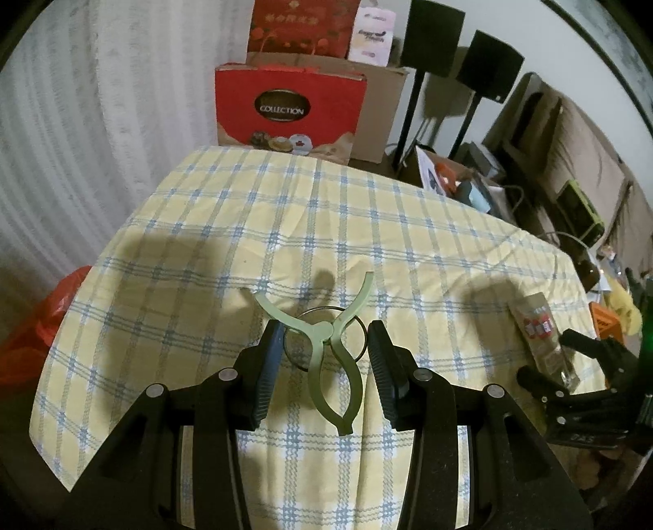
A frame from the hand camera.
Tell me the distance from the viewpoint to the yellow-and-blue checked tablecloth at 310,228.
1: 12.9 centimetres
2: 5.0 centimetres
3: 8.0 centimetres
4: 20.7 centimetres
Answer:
4
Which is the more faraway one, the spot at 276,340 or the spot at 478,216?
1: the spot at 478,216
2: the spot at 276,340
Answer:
1
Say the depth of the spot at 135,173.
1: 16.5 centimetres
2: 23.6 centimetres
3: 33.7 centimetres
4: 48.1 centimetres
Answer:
2
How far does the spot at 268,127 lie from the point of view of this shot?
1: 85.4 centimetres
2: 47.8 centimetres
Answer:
2
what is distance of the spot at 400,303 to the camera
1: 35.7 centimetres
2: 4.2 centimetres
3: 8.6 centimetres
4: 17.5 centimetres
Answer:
4
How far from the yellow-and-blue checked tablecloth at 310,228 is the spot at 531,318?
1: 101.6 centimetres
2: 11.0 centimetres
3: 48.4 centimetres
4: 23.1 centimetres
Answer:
4
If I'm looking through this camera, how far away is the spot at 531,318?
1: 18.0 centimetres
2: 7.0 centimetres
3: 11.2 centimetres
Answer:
1
